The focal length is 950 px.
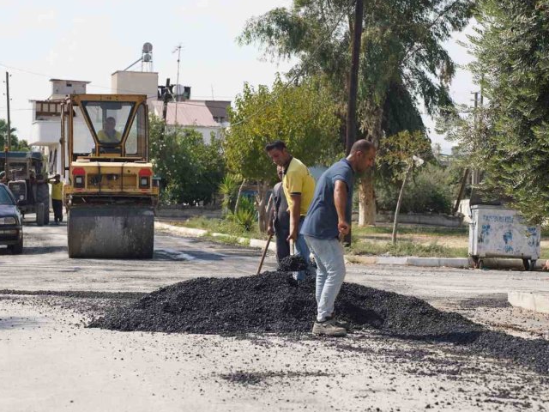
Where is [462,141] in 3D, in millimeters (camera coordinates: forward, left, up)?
(12165, -2423, 834)

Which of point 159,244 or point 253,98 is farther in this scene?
point 253,98

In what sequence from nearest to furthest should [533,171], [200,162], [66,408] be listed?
[66,408] → [533,171] → [200,162]

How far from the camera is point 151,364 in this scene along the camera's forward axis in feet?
23.8

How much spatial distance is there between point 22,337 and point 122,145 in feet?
41.4

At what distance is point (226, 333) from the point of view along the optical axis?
9039mm

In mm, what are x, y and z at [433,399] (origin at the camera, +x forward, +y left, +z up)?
(6126, -1032, -1254)

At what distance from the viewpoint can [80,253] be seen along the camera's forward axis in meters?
19.2

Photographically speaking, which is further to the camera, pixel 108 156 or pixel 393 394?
pixel 108 156

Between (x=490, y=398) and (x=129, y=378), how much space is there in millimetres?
2476

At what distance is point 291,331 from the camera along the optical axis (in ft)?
30.4

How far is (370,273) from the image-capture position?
17.8 metres

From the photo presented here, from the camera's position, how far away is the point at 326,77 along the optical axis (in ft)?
131

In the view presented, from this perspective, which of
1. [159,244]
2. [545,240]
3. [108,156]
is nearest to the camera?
[108,156]

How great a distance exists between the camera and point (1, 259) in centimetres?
1879

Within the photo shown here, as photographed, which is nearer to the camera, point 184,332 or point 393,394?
point 393,394

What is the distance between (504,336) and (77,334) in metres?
3.92

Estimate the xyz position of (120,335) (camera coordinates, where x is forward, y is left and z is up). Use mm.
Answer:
(8750, 1422, -1193)

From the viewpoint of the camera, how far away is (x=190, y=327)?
9.21 m

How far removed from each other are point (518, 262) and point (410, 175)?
1833 cm

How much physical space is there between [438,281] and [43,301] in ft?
24.1

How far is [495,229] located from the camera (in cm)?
2036

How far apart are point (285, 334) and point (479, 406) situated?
335 cm
